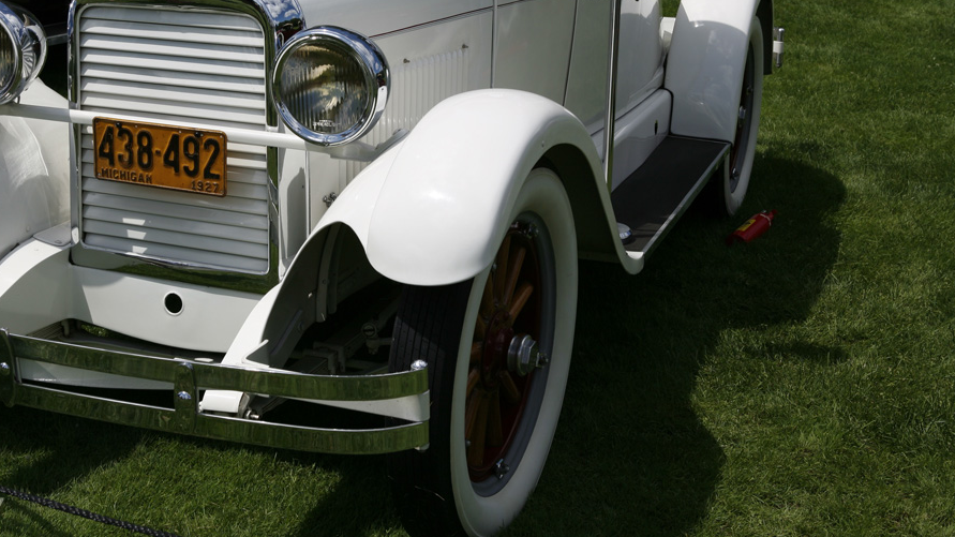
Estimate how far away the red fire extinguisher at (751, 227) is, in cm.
453.5
